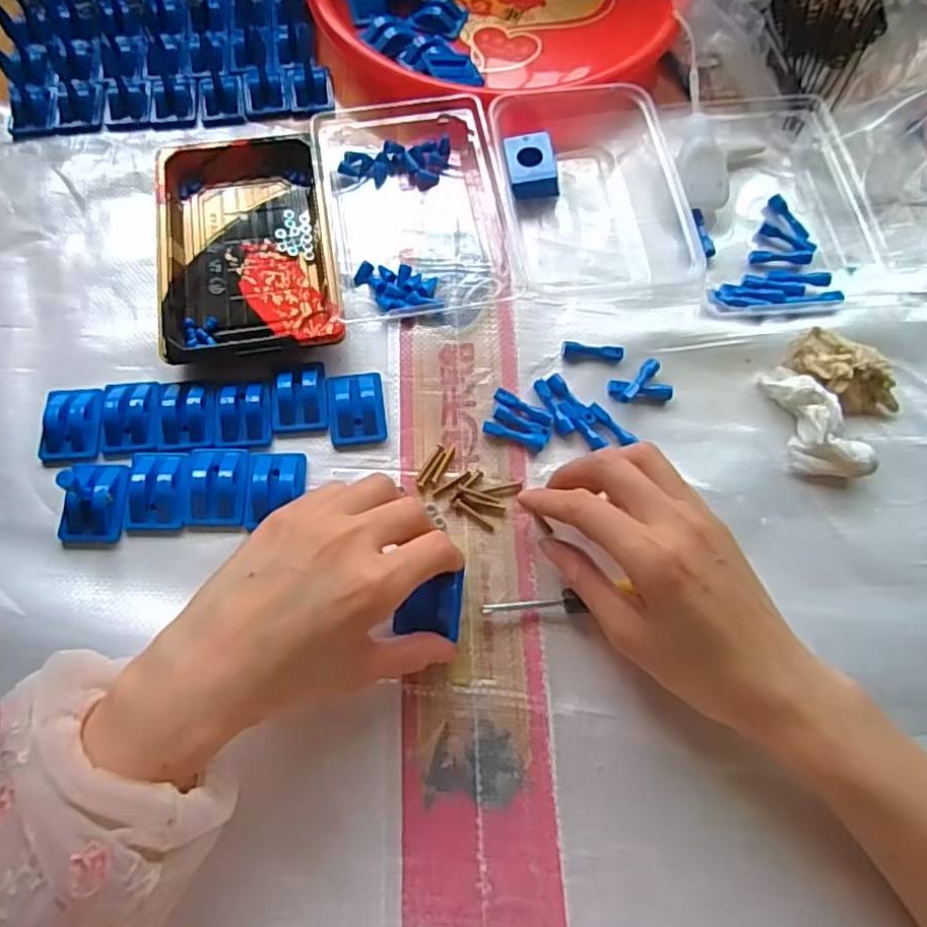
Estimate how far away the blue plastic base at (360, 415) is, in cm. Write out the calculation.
Endpoints: (357, 374), (357, 446)
Real size: about 4.3 cm
Size in pixels = 446 - 374 = 72 px
Focal length: about 650 px
Distance = focal length * real size / size in pixels = 650 * 4.3 / 72 = 38.8 cm
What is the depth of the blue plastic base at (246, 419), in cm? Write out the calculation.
Endpoints: (246, 383), (246, 448)
Real size: about 3.9 cm
Size in pixels = 448 - 383 = 65 px
Distance = focal length * real size / size in pixels = 650 * 3.9 / 65 = 39.0 cm
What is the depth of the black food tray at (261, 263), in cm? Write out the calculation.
Endpoints: (254, 137), (252, 354)
Real size: about 14.4 cm
Size in pixels = sqrt((254 - 252)^2 + (354 - 137)^2) = 217 px
Distance = focal length * real size / size in pixels = 650 * 14.4 / 217 = 43.1 cm
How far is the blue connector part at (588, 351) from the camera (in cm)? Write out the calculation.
Endpoints: (561, 351), (623, 357)
Real size: about 4.0 cm
Size in pixels = sqrt((623 - 561)^2 + (357 - 351)^2) = 62 px
Distance = focal length * real size / size in pixels = 650 * 4.0 / 62 = 41.9 cm
